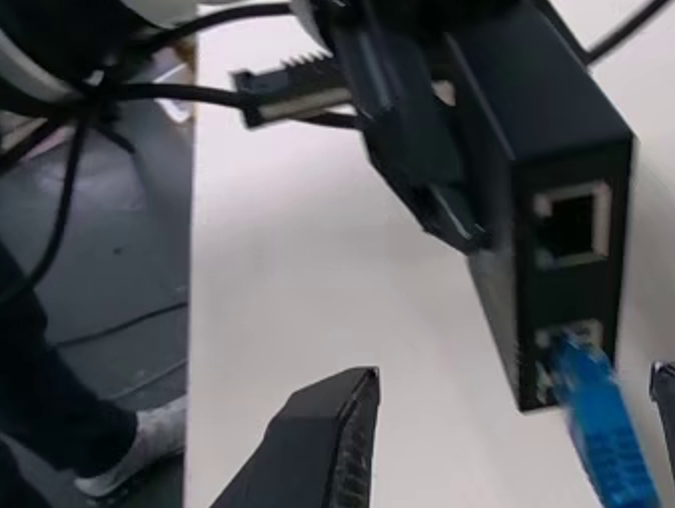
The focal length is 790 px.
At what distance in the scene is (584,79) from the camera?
12.6 centimetres

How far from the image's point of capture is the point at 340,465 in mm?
72

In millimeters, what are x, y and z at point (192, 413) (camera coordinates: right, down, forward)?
(-54, 61, 304)

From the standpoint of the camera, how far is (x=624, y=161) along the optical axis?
0.115m

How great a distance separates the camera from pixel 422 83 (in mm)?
142

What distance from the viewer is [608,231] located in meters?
0.122

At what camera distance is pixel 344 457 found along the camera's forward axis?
0.243ft

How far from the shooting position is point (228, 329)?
32.8 centimetres

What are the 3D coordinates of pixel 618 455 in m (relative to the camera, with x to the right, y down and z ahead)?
(0.042, 0.030, 0.113)

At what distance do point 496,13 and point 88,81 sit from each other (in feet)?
0.586

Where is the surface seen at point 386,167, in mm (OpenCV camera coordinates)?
(9, -16, 147)

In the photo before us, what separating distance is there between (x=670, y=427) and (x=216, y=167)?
13.46 inches

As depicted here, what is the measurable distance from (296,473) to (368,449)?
0.70 inches

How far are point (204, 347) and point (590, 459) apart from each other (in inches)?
9.09

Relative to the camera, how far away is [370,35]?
15.5 centimetres

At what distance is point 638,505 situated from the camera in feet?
0.350
